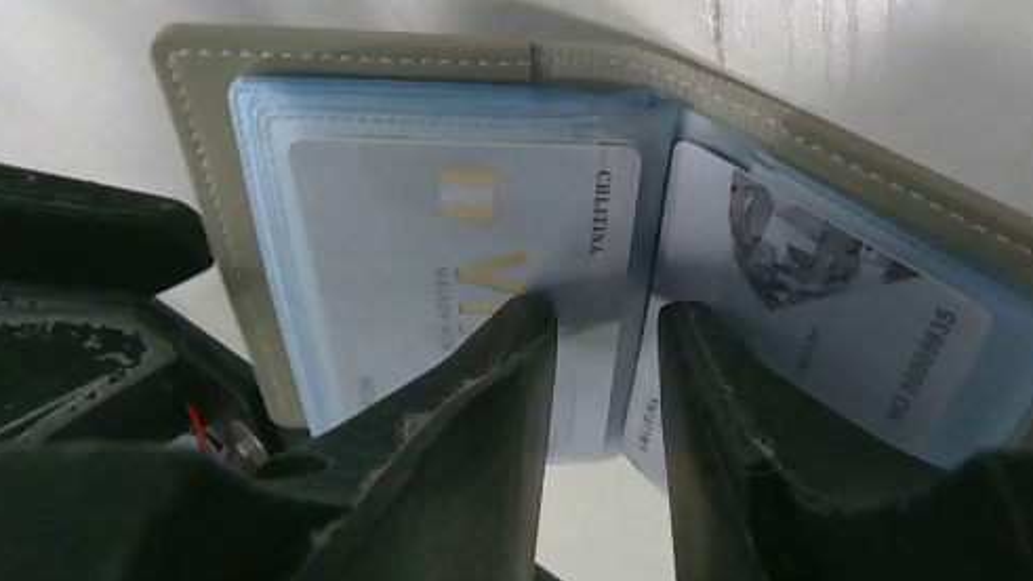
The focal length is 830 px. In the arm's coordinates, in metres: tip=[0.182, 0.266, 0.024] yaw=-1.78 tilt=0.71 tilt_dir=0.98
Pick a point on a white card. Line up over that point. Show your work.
White card: pixel (438, 238)
Where the gripper would land: (614, 308)
Error right in the image ≈ -0.022 m
Error up in the image ≈ 0.018 m
Image right, in the arm's axes = (cos(yaw), sin(yaw)) = (cos(-1.78), sin(-1.78)) = (-0.208, -0.978)
Image up, in the arm's axes = (-sin(yaw), cos(yaw)) = (0.978, -0.208)
Move = error right × image right + error up × image up = -0.022 × (-0.208, -0.978) + 0.018 × (0.978, -0.208) = (0.022, 0.018) m
New position = tip + move = (0.182, 0.266) + (0.022, 0.018) = (0.204, 0.284) m
Distance to move = √(0.022² + 0.018²) = 0.028 m
Lined up to begin with (within 0.02 m)? 0.028 ≥ 0.02, so no
